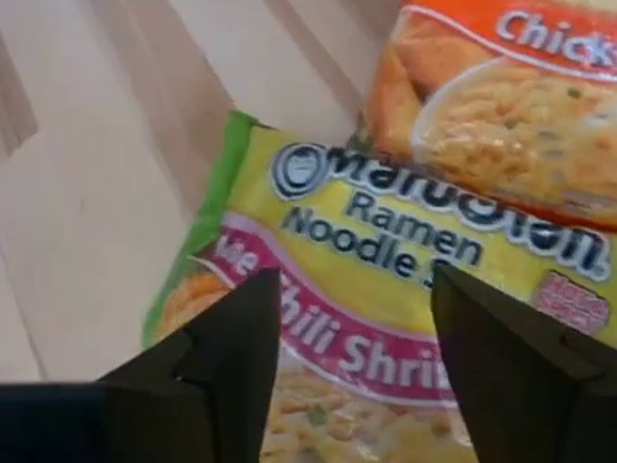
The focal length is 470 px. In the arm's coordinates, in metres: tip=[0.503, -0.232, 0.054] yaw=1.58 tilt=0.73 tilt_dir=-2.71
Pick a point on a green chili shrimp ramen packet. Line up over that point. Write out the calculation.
Green chili shrimp ramen packet: at (393, 293)
Spot straight below the gripper: (377, 294)
Offset right in the image ≈ 0.004 m
Offset up in the image ≈ 0.001 m
Image right, in the arm's axes = (cos(yaw), sin(yaw)) = (cos(1.58), sin(1.58)) = (-0.009, 1.000)
Image up, in the arm's axes = (-sin(yaw), cos(yaw)) = (-1.000, -0.009)
Move = offset right × image right + offset up × image up = 0.004 × (-0.009, 1.000) + 0.001 × (-1.000, -0.009) = (-0.001, 0.004) m
New position = tip + move = (0.503, -0.232) + (-0.001, 0.004) = (0.502, -0.228) m
Distance to move = √((-0.001)² + 0.004²) = 0.004 m
Lined up before moving (within 0.02 m)? 0.004 < 0.02, so yes
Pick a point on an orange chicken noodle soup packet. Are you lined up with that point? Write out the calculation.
Orange chicken noodle soup packet: at (594, 99)
Spot straight below the gripper: (377, 294)
Offset right in the image ≈ 0.059 m
Offset up in the image ≈ 0.049 m
Image right, in the arm's axes = (cos(yaw), sin(yaw)) = (cos(1.58), sin(1.58)) = (-0.009, 1.000)
Image up, in the arm's axes = (-sin(yaw), cos(yaw)) = (-1.000, -0.009)
Move = offset right × image right + offset up × image up = 0.059 × (-0.009, 1.000) + 0.049 × (-1.000, -0.009) = (-0.050, 0.059) m
New position = tip + move = (0.503, -0.232) + (-0.050, 0.059) = (0.453, -0.173) m
Distance to move = √((-0.050)² + 0.059²) = 0.077 m
Lined up (within 0.02 m)? 0.077 ≥ 0.02, so no
